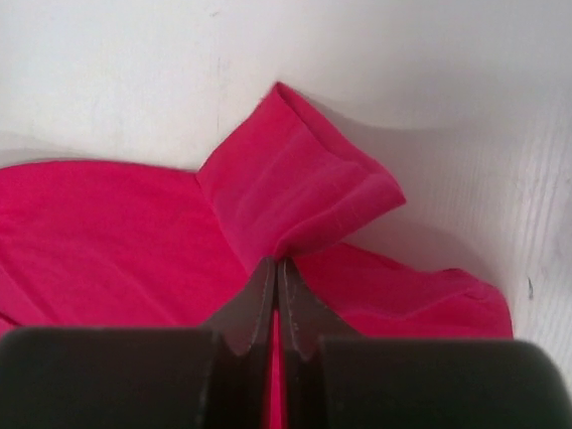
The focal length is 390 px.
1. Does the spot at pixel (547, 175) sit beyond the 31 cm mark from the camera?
No
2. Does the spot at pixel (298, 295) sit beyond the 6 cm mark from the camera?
Yes
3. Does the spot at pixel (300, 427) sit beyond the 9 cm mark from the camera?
No
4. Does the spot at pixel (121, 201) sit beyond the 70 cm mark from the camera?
No
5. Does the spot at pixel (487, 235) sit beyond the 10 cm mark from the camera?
Yes
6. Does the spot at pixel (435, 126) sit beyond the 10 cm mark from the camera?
Yes
